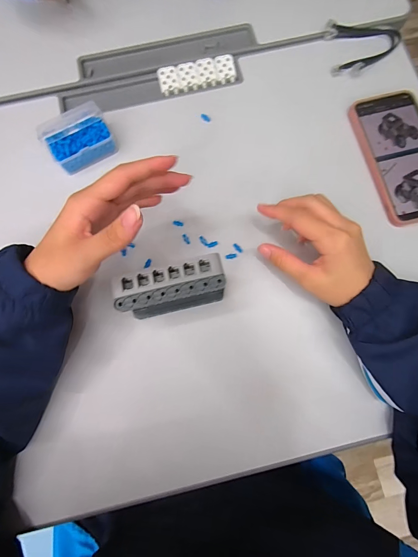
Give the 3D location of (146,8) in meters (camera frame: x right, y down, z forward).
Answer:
(-0.093, -0.399, 0.444)

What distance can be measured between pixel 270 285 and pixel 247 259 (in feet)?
0.129

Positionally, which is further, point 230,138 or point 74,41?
point 74,41

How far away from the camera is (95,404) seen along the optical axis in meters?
0.312

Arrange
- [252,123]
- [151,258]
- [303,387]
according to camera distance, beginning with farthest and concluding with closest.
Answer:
[252,123] > [151,258] > [303,387]

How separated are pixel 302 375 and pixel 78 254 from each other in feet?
0.807

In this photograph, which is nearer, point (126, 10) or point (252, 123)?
point (252, 123)

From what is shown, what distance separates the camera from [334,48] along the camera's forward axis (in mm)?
397

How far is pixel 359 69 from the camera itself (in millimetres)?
389

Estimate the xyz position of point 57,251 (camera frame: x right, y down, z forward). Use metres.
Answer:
(-0.117, -0.021, 0.233)

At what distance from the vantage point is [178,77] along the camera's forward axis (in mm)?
397

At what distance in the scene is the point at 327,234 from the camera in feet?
0.885

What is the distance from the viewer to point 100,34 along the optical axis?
45.1 centimetres

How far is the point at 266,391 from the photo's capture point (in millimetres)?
309

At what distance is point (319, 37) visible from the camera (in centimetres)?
40.5

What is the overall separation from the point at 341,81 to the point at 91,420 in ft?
1.652

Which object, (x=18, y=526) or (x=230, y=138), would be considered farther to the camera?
(x=230, y=138)

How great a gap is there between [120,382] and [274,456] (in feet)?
0.563

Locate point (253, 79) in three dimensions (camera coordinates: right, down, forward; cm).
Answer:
(5.9, -26.3, 39.7)

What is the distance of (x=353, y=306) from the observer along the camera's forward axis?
0.281m

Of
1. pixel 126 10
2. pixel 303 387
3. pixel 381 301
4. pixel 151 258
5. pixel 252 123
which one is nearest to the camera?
pixel 381 301

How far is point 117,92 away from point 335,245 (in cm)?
34.3

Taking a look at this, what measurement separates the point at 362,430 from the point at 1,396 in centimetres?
34.0
